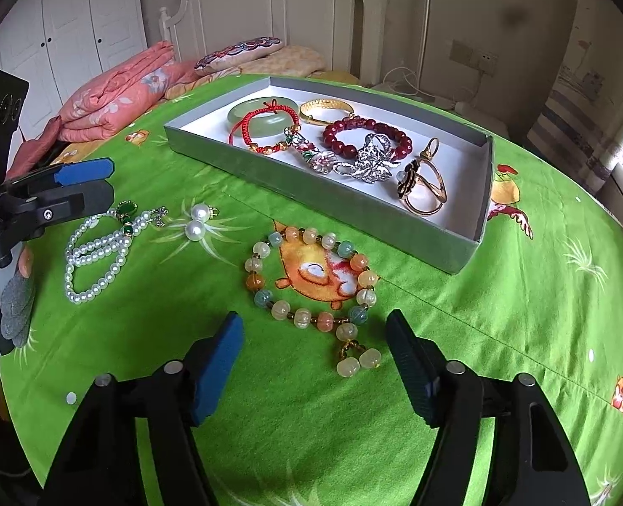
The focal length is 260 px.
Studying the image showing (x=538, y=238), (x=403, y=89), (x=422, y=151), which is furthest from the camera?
(x=403, y=89)

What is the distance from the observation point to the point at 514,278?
134mm

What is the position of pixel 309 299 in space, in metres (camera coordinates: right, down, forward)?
(-0.001, 0.024, 0.134)

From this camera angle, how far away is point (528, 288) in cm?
12.8

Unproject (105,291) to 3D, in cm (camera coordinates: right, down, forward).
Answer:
(-14.2, 2.7, 13.5)

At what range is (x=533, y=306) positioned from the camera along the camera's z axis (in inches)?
4.72

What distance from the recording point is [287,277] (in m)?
0.142

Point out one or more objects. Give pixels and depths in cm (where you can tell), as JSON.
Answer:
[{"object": "grey tray", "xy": [355, 210], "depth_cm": 14.9}, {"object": "bracelet", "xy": [311, 286]}, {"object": "green cartoon-print bedspread", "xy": [524, 311], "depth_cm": 11.9}]

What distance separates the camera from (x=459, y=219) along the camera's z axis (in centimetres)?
16.3

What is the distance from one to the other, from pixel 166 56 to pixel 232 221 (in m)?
1.257

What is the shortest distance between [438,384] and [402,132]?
0.225 meters

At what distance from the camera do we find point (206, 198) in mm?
183

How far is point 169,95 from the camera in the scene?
84.9cm

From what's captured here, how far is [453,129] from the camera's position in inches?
8.50

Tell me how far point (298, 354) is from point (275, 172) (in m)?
0.114

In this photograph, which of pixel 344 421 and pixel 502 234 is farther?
pixel 502 234

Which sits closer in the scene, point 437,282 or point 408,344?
point 408,344

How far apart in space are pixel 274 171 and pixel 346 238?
6.5 cm
